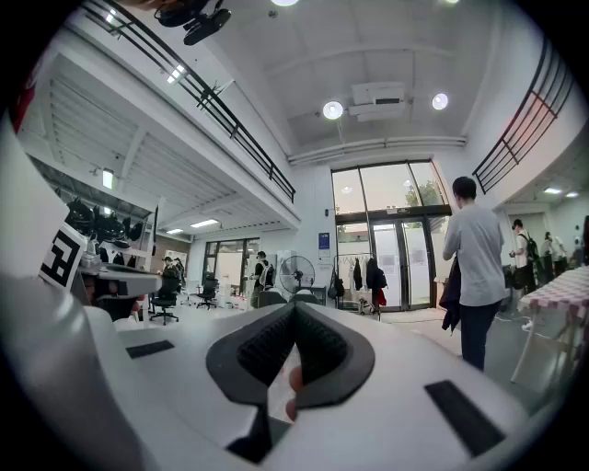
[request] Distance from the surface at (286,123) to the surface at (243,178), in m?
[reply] 3.25
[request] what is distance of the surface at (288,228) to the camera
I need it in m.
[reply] 4.13
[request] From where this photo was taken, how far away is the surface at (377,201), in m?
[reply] 3.63
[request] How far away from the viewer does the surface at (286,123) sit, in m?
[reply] 3.77
